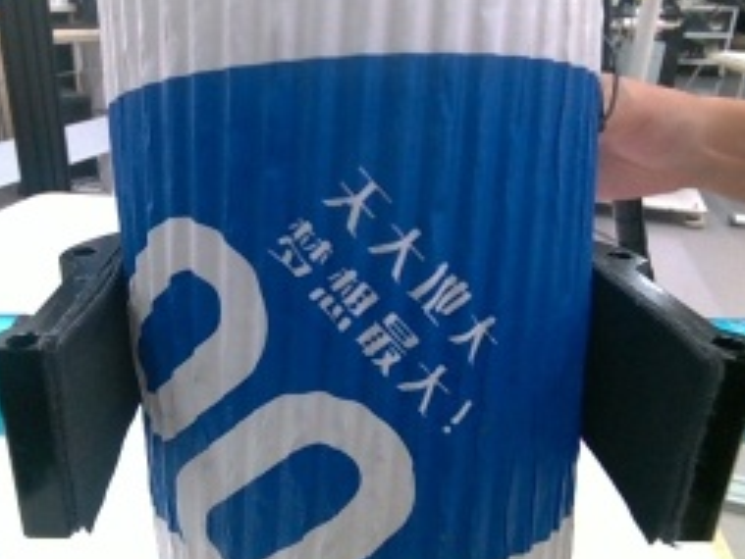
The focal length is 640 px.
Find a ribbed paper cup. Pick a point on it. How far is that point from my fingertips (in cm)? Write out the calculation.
Where the fingertips would meet: pixel (340, 312), depth ≈ 11.4 cm
Ribbed paper cup: pixel (351, 57), depth ≈ 6.2 cm
Forward = object depth − fingertip depth = 6.2 − 11.4 = -5.2 cm
Right of the fingertips ≈ -0.3 cm
Down from the fingertips ≈ -2.8 cm
Distance = √(forward² + right² + down²) = √((-5.2)² + (-0.3)² + (-2.8)²) = 5.9 cm
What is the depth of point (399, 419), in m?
0.07
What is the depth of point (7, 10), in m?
1.27
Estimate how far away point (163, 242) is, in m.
0.07
